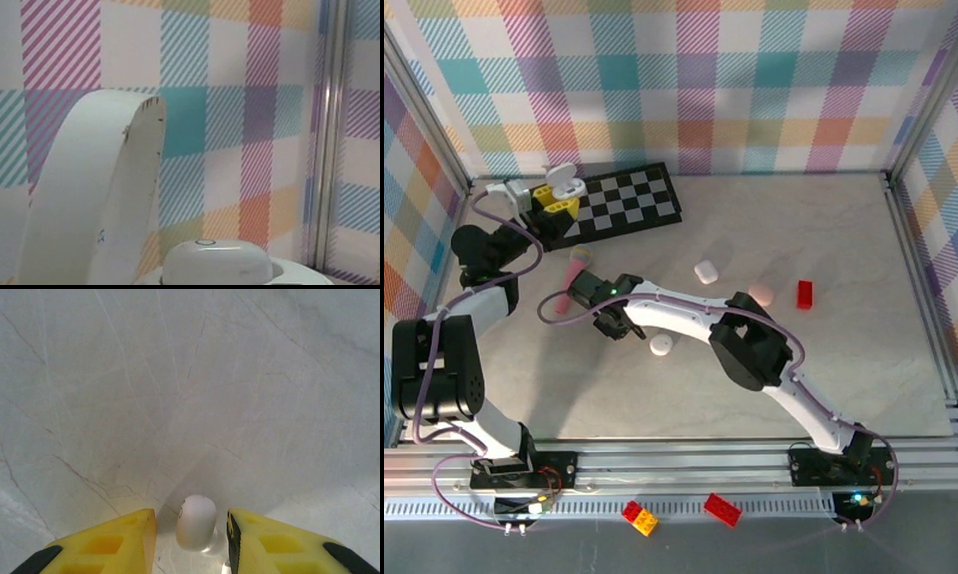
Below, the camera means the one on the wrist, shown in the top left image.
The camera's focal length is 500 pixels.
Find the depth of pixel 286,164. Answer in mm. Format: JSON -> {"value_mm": 855}
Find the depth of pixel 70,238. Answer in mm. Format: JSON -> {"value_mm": 55}
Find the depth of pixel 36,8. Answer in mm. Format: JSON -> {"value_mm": 475}
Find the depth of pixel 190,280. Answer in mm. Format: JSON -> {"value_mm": 84}
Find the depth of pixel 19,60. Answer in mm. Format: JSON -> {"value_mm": 468}
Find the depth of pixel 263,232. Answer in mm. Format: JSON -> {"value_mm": 825}
